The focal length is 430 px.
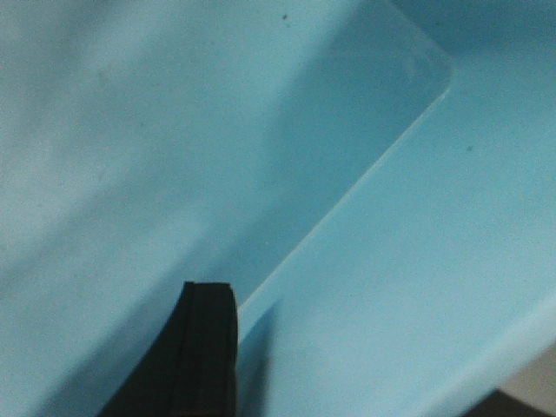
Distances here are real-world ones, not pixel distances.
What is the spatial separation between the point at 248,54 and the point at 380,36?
46mm

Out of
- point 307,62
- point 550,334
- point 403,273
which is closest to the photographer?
point 550,334

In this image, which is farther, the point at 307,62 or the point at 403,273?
the point at 307,62

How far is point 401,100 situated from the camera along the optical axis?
151 millimetres

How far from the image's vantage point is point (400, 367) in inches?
2.88

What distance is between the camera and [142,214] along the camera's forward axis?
16.1cm

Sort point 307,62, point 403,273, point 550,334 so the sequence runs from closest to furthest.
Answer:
point 550,334
point 403,273
point 307,62

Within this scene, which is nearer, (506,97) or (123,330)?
(506,97)

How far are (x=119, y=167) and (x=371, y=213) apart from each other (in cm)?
9.2

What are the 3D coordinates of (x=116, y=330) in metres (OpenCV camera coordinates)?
(-0.062, 0.053, 0.167)

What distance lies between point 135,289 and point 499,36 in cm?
14.6

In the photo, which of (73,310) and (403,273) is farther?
(73,310)

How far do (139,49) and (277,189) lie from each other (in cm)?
7.0

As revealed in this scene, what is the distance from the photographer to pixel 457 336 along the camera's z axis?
67mm

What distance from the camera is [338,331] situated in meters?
0.094

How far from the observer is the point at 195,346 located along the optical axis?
0.271 feet

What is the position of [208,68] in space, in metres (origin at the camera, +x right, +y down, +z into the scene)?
(-0.024, -0.045, 0.153)

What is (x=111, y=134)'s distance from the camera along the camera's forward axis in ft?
0.514

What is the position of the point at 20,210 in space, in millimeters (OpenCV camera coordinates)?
(-94, 6, 159)

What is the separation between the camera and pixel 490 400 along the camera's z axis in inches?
5.30

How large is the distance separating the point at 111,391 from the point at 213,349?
11.2 centimetres

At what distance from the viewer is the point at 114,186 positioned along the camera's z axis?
0.523 feet

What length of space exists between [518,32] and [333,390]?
9.2cm
